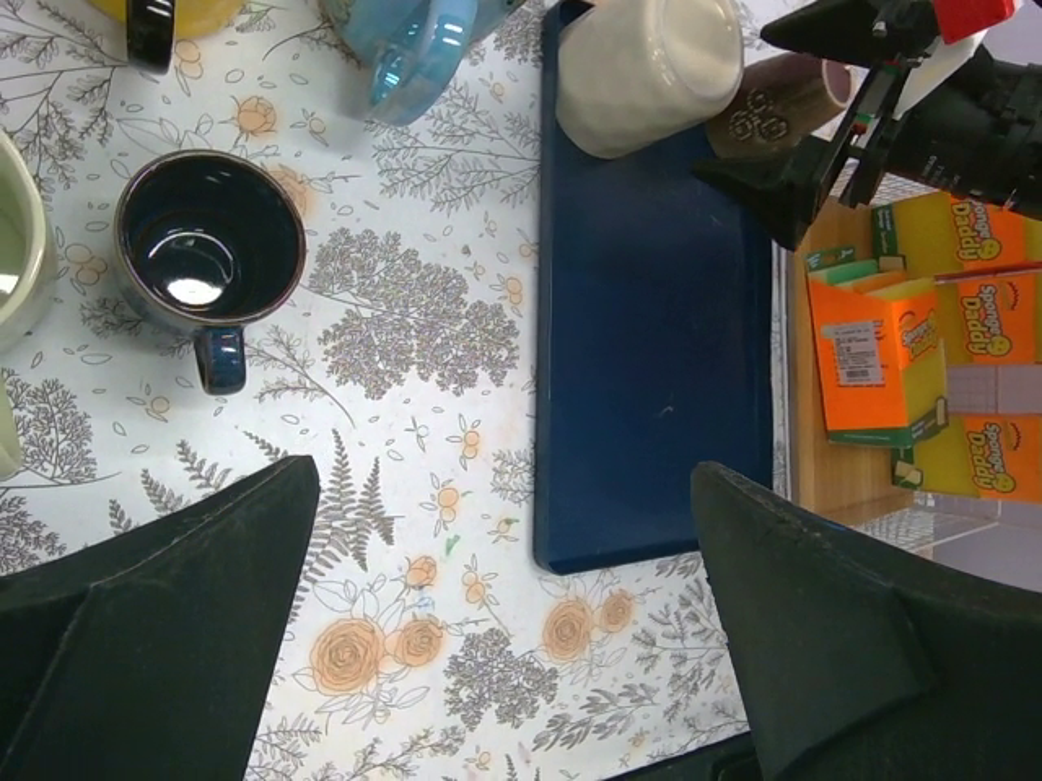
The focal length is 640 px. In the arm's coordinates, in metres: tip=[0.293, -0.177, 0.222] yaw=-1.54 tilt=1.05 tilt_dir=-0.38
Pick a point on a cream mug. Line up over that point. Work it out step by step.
Cream mug: pixel (30, 215)
Where the gripper would land: (276, 445)
Gap right in the picture ≈ -0.097 m
Gap up in the picture ≈ 0.075 m
Picture right, in the arm's axes = (cos(yaw), sin(yaw)) = (cos(-1.54), sin(-1.54)) = (0.031, -1.000)
Picture up, in the arm's axes = (-sin(yaw), cos(yaw)) = (1.000, 0.031)
Move = gap right · picture right + gap up · picture up = -0.097 · (0.031, -1.000) + 0.075 · (1.000, 0.031) = (0.072, 0.099) m
Goal = tip + move = (0.293, -0.177) + (0.072, 0.099) = (0.365, -0.078) m
Length of the move = √(0.072² + 0.099²) = 0.122 m
Already lined up (within 0.02 m)? 0.122 ≥ 0.02, so no
